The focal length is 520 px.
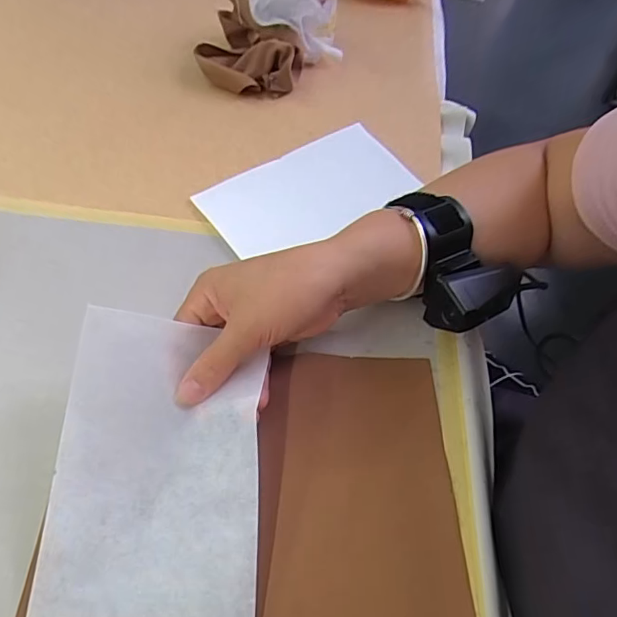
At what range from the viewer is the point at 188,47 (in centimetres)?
56.9

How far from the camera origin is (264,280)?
0.956 feet

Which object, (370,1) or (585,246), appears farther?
(370,1)

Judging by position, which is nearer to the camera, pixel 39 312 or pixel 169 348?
pixel 169 348

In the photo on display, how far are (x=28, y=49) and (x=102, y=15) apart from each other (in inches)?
3.74

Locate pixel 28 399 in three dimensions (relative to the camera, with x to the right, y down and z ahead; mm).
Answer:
(-172, 56, 313)

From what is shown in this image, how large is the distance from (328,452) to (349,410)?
0.031m

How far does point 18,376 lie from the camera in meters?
0.324

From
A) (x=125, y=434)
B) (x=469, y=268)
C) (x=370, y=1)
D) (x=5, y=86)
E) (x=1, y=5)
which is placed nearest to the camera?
(x=125, y=434)

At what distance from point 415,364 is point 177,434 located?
16.2 cm

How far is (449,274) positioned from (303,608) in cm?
20.8

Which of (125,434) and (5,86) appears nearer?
(125,434)

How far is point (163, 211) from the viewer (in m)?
0.420

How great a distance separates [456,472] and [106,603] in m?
0.200

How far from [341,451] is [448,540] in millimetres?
74

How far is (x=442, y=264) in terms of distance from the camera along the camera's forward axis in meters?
0.342

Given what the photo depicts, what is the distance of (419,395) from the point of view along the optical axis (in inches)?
13.24

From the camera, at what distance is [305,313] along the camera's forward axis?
29.4 cm

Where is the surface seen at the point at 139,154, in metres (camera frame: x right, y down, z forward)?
(-0.151, -0.139, 0.460)

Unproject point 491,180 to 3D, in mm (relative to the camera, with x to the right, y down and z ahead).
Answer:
(138, -97, 392)

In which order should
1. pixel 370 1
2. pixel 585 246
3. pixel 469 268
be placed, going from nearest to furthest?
1. pixel 469 268
2. pixel 585 246
3. pixel 370 1

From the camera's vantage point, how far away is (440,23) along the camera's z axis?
69.7 cm

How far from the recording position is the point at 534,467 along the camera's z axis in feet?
0.961
